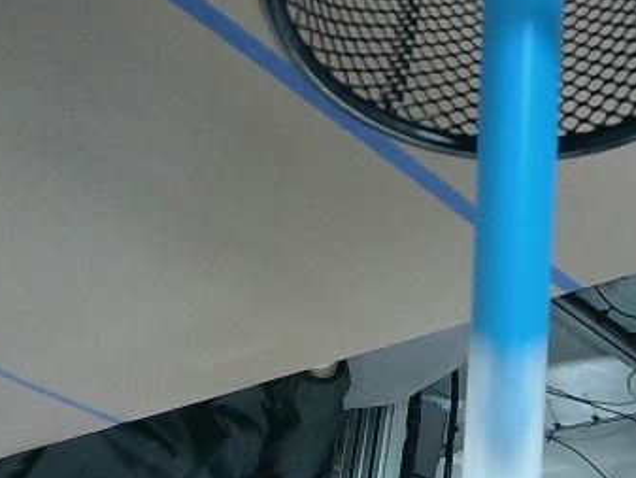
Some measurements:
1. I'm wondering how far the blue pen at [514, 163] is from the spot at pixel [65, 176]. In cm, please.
31.2
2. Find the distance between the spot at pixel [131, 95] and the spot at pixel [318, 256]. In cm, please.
12.8
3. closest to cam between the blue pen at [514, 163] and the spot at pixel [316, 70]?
blue pen at [514, 163]
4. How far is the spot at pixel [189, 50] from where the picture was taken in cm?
31.9
